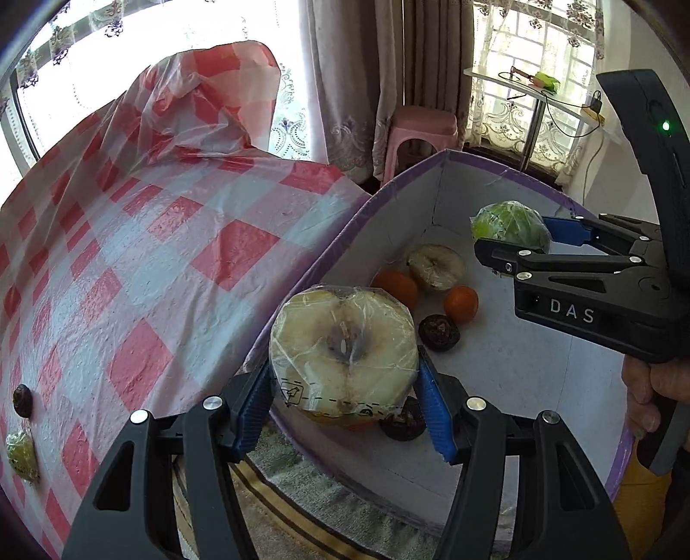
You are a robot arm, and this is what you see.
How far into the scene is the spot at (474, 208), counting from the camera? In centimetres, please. ~29.9 cm
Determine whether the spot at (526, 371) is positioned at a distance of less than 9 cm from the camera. Nope
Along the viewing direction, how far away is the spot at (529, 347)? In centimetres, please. ~23.6 cm
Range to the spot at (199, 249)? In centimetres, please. ~19.4 cm
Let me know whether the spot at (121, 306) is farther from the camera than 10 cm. Yep
